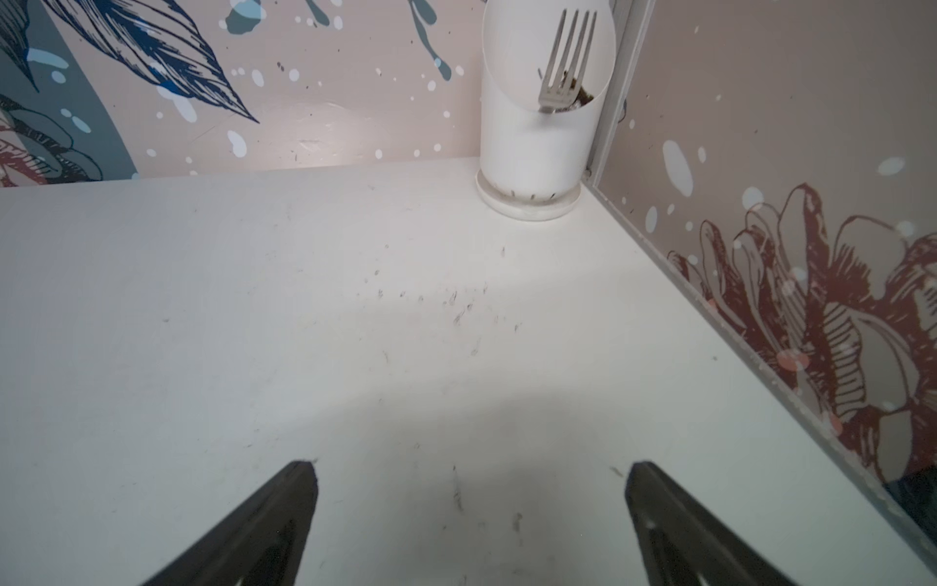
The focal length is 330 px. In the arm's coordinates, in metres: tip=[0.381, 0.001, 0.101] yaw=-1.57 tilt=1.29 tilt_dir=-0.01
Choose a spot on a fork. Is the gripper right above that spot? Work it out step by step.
Fork: pixel (565, 55)
Spot straight below the gripper: (456, 554)
Error right in the picture ≈ 0.073 m
Error up in the picture ≈ 0.295 m
Picture right, in the arm's axes = (cos(yaw), sin(yaw)) = (cos(-1.57), sin(-1.57)) = (0.001, -1.000)
Picture up, in the arm's axes = (-sin(yaw), cos(yaw)) = (1.000, 0.001)
Move = error right × picture right + error up × picture up = 0.073 × (0.001, -1.000) + 0.295 × (1.000, 0.001) = (0.295, -0.073) m
Goal = tip + move = (0.381, 0.001) + (0.295, -0.073) = (0.676, -0.072) m
Distance to move = √(0.295² + (-0.073)²) = 0.304 m
Lined up (within 0.02 m)? 0.304 ≥ 0.02, so no
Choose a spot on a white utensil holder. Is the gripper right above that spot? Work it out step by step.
White utensil holder: pixel (532, 142)
Spot straight below the gripper: (456, 554)
Error right in the picture ≈ 0.053 m
Error up in the picture ≈ 0.264 m
Picture right, in the arm's axes = (cos(yaw), sin(yaw)) = (cos(-1.57), sin(-1.57)) = (0.001, -1.000)
Picture up, in the arm's axes = (-sin(yaw), cos(yaw)) = (1.000, 0.001)
Move = error right × picture right + error up × picture up = 0.053 × (0.001, -1.000) + 0.264 × (1.000, 0.001) = (0.264, -0.053) m
Goal = tip + move = (0.381, 0.001) + (0.264, -0.053) = (0.645, -0.052) m
Distance to move = √(0.264² + (-0.053)²) = 0.269 m
Lined up (within 0.02 m)? 0.269 ≥ 0.02, so no
